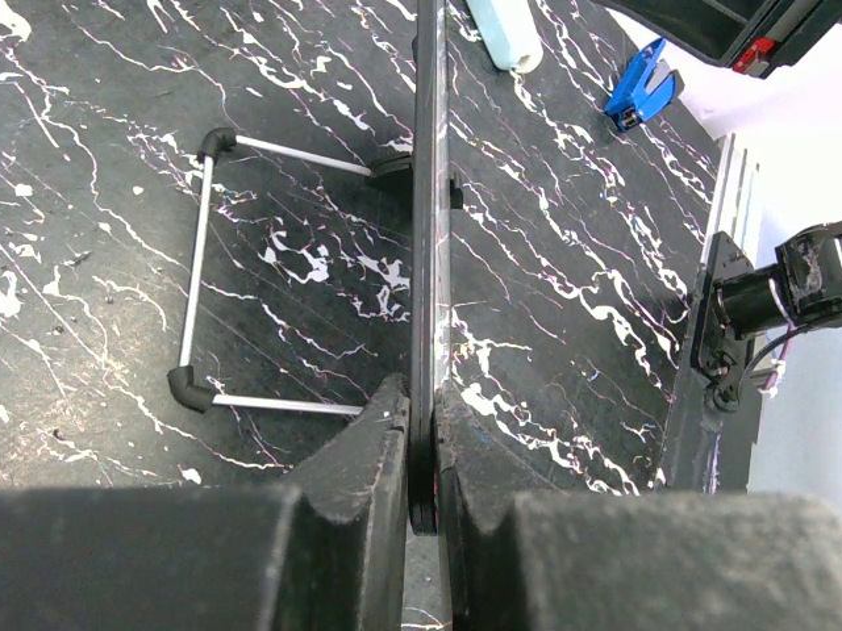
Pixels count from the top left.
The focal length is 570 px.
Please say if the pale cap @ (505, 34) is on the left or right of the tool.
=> Right.
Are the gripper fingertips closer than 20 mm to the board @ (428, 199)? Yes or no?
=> No.
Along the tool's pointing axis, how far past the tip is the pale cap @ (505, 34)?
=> 0.410 m.
